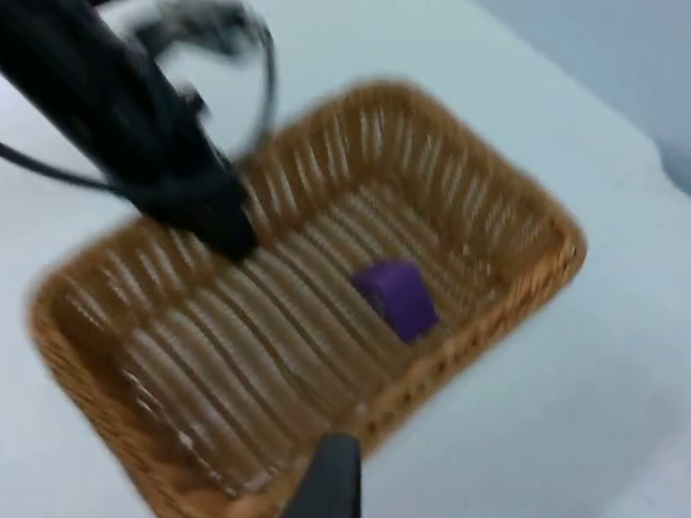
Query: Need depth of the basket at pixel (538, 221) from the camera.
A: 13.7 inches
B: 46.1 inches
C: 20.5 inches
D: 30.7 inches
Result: C: 20.5 inches
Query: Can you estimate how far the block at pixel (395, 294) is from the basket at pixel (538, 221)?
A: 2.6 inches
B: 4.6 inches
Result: B: 4.6 inches
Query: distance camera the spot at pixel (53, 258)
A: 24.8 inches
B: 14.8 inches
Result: A: 24.8 inches
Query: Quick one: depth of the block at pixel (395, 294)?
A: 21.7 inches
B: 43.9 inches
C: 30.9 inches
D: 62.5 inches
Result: A: 21.7 inches
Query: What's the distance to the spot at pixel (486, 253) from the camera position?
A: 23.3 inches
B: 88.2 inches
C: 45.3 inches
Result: A: 23.3 inches
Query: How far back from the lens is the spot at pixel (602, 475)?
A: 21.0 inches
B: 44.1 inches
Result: A: 21.0 inches
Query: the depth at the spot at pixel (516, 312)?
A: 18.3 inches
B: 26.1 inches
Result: A: 18.3 inches
